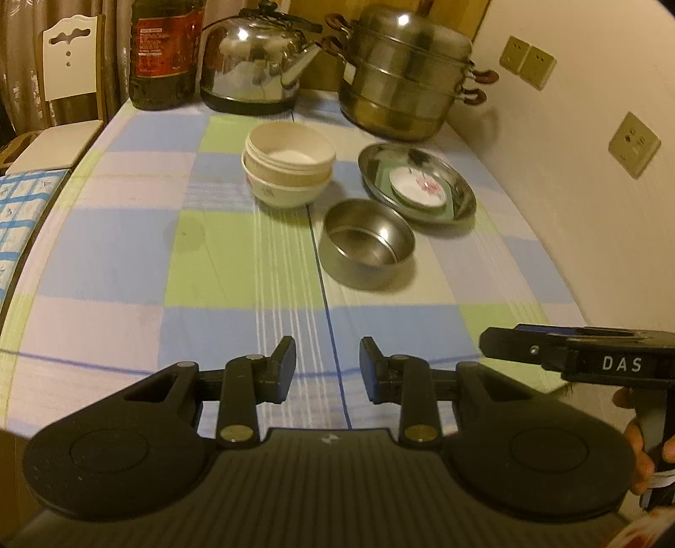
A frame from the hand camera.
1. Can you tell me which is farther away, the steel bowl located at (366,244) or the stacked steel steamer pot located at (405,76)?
stacked steel steamer pot
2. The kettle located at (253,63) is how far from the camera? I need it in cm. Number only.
50.5
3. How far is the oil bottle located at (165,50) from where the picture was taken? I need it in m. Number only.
0.432
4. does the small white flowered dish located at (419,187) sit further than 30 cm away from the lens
yes
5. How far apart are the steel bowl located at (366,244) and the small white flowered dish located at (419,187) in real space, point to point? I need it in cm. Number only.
19.1
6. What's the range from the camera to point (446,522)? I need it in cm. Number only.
3.6
